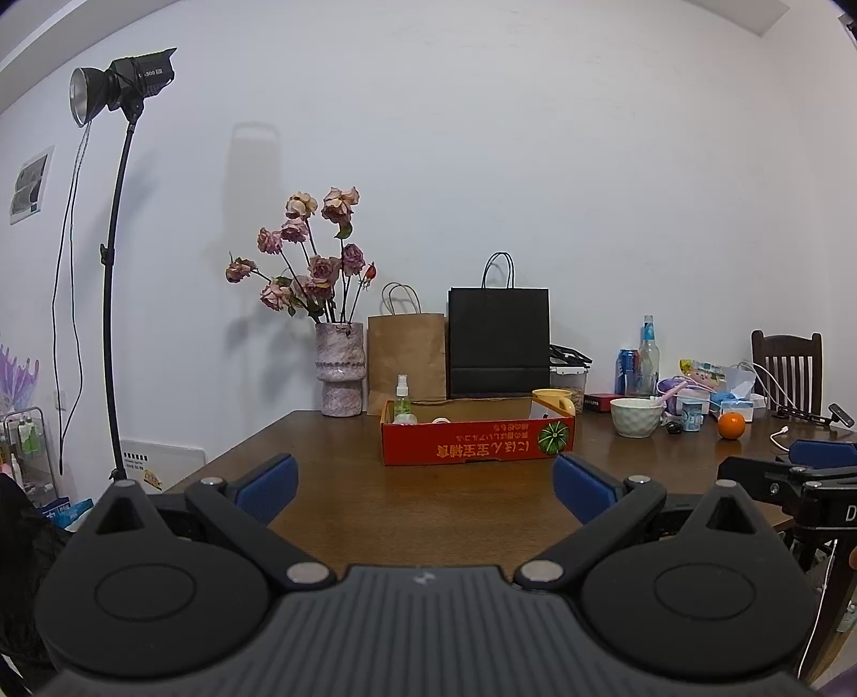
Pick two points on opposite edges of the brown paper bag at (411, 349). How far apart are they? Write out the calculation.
True size: about 21.2 cm
Edges: (367, 349), (445, 349)
Size in the image = 445 - 367 = 78 px
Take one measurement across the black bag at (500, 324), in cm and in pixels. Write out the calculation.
True size: about 25.4 cm
Edges: (449, 325), (548, 324)
Size in the image = sqrt((548 - 449)^2 + (325 - 324)^2) = 99 px
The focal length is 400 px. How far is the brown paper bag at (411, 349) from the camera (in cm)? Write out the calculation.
Depth = focal length * true size / size in the image = 400 * 21.2 / 78 = 108.7 cm
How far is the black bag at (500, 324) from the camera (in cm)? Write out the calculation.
Depth = focal length * true size / size in the image = 400 * 25.4 / 99 = 102.6 cm
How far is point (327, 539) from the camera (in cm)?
38.8
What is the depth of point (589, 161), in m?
1.060
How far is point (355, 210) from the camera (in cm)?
108.6
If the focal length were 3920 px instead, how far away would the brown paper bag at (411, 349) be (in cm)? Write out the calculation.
Depth = focal length * true size / size in the image = 3920 * 21.2 / 78 = 1065.4 cm
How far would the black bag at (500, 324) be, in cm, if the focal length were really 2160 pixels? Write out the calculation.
Depth = focal length * true size / size in the image = 2160 * 25.4 / 99 = 554.2 cm
